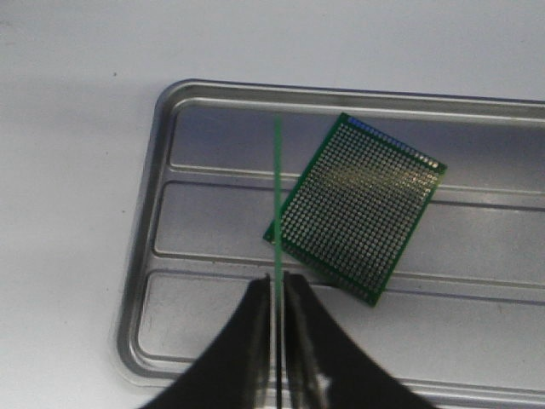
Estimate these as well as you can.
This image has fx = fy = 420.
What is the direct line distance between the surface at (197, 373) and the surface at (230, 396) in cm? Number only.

1

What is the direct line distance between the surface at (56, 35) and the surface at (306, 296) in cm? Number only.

23

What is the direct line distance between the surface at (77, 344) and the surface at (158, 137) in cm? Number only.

10

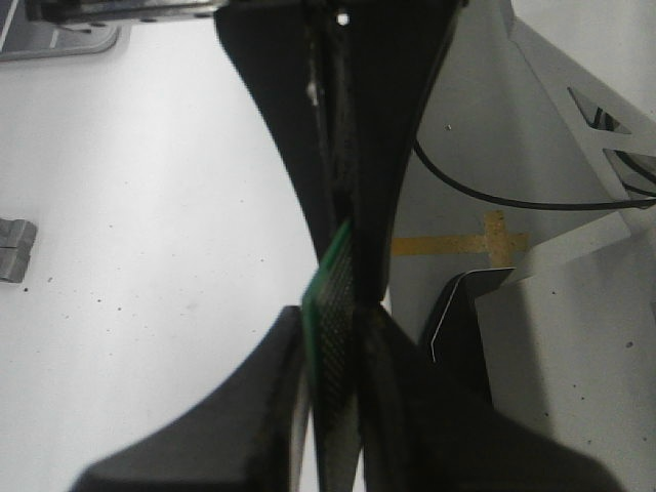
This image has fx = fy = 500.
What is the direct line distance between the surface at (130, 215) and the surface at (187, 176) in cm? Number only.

4

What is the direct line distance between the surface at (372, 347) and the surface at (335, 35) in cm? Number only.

6

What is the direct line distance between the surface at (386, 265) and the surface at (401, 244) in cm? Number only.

97

